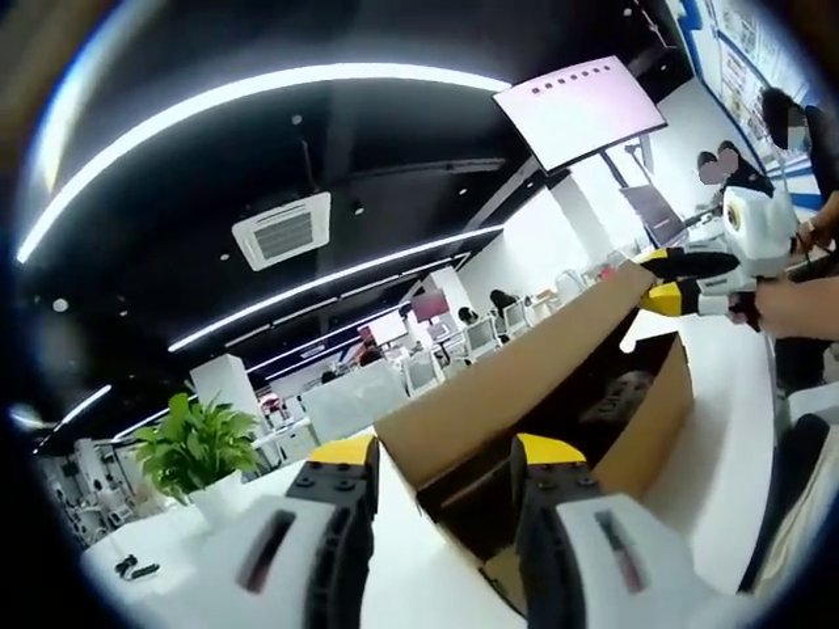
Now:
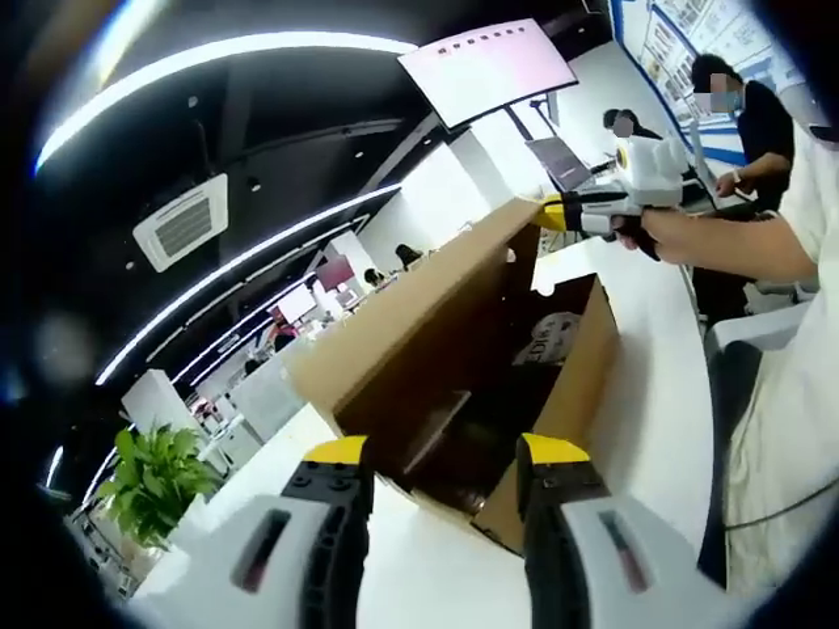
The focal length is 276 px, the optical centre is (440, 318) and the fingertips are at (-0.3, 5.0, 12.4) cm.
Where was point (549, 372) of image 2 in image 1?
[614, 429]
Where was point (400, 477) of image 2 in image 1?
[434, 509]
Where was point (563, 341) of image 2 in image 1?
[633, 401]
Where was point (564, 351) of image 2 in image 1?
[632, 411]
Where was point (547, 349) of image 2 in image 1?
[617, 408]
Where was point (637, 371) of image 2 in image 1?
[709, 441]
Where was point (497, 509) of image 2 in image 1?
[510, 560]
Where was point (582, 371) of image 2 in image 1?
[646, 434]
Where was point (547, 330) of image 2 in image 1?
[620, 389]
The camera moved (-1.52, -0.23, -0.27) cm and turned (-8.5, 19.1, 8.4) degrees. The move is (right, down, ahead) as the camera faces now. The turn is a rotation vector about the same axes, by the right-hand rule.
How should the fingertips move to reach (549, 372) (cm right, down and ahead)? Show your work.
In image 1: (614, 429)
Lens distortion: too large to triangulate
Estimated depth ≈ 24.0 cm
Right of the camera ≈ 10.2 cm
Down from the camera ≈ 5.1 cm
From the fingertips = (right, down, depth) - fingertips = (10.2, 5.1, 24.0) - (-0.3, 5.0, 12.4) = (10.5, 0.1, 11.6) cm
Between the fingers? no
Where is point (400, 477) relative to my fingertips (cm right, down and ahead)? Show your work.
In image 1: (434, 509)
Lens distortion: too large to triangulate
Estimated depth ≈ 22.3 cm
Right of the camera ≈ -3.7 cm
Down from the camera ≈ 14.7 cm
From the fingertips = (right, down, depth) - fingertips = (-3.7, 14.7, 22.3) - (-0.3, 5.0, 12.4) = (-3.4, 9.7, 9.9) cm
Between the fingers? no
